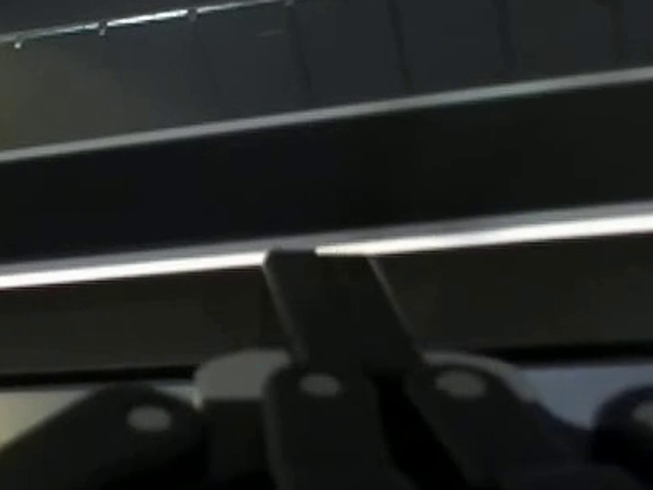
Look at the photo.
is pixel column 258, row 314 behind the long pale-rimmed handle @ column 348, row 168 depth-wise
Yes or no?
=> Yes.
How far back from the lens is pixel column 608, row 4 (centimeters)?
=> 27.2 cm.
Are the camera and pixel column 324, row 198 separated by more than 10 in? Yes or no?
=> No.
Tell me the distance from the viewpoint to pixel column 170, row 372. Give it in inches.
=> 8.6 in.
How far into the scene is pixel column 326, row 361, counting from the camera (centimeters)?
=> 13.7 cm.
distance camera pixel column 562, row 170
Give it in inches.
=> 7.1 in.
